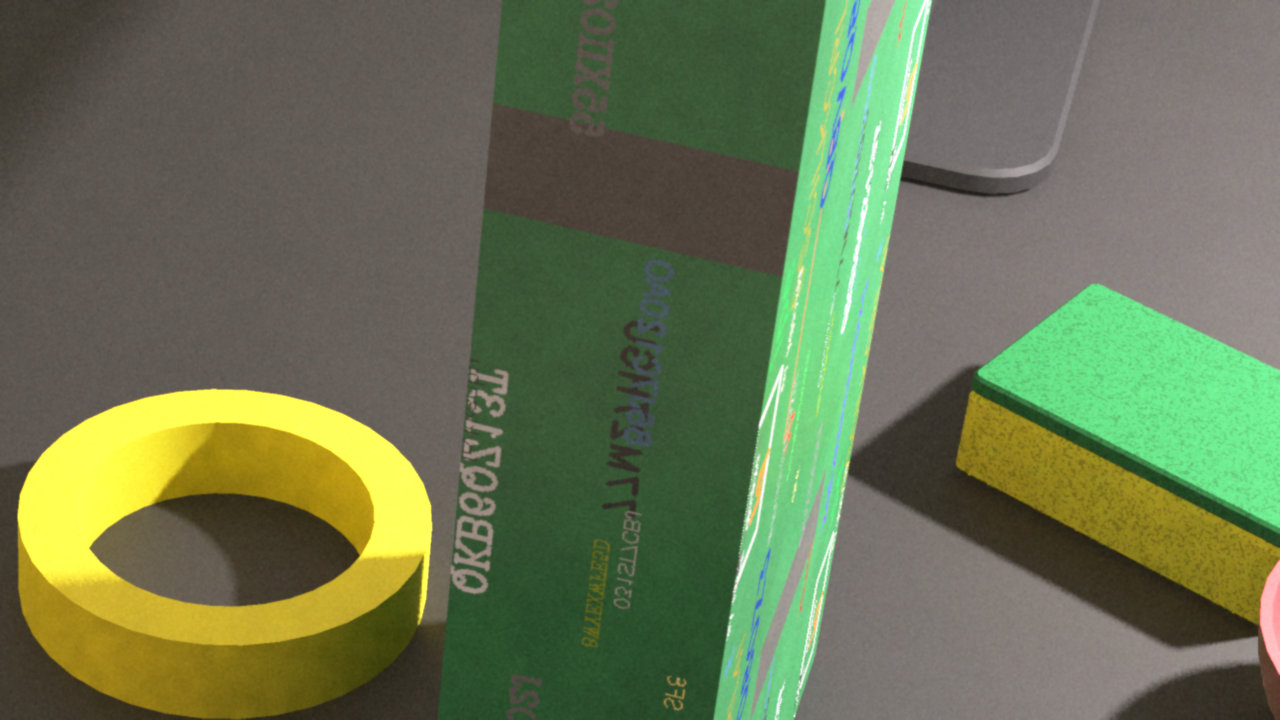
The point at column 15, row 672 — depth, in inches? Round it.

31 inches

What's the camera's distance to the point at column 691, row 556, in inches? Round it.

23 inches

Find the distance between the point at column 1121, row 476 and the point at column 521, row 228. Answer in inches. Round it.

14 inches

